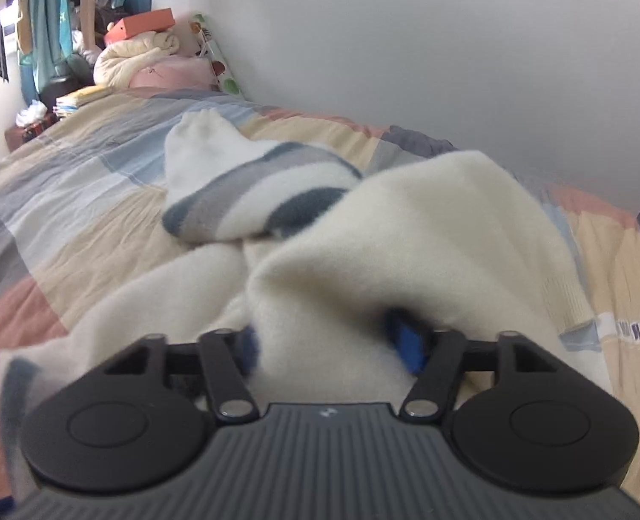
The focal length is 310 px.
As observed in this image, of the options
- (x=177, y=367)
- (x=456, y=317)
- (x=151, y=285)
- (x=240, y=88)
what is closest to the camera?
(x=177, y=367)

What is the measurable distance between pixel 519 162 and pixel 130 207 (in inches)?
59.16

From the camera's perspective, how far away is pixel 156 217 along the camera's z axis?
1.056 feet

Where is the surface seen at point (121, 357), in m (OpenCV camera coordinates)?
(-0.056, 0.029, 0.074)

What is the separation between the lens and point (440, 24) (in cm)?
98.3

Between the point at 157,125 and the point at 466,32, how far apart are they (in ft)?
4.070

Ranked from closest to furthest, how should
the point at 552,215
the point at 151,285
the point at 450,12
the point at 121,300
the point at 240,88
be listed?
the point at 121,300
the point at 151,285
the point at 552,215
the point at 450,12
the point at 240,88

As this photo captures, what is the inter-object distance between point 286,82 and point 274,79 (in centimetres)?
7.7

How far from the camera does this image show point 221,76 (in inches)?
57.38

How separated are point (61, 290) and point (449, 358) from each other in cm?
32.6

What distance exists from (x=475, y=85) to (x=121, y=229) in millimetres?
1395

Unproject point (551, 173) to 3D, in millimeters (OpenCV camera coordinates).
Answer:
(1097, -394, 1161)

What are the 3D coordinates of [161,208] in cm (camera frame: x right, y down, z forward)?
(-18.6, -5.8, 33.5)

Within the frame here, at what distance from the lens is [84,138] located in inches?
18.98

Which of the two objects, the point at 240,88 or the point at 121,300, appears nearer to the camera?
the point at 121,300

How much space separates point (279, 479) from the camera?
41 mm

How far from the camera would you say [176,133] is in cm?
46.7

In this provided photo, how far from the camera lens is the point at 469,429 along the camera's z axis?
48 millimetres

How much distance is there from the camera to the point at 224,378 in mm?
69

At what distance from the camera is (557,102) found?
960mm

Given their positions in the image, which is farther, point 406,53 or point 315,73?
point 315,73

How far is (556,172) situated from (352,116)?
104.4cm

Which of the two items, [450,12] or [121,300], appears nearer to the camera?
[121,300]
